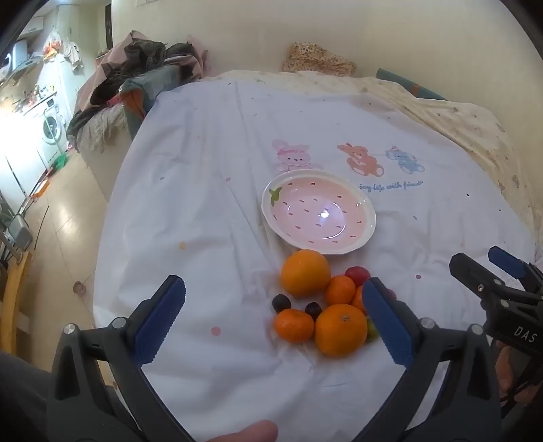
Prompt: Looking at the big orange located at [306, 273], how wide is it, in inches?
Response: Approximately 2.5in.

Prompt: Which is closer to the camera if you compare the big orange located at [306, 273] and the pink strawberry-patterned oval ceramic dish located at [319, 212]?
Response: The big orange is nearer the lens.

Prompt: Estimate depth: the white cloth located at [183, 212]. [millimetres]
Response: Approximately 310mm.

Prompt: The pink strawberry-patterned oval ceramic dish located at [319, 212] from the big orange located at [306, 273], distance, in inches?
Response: About 6.2in apart.

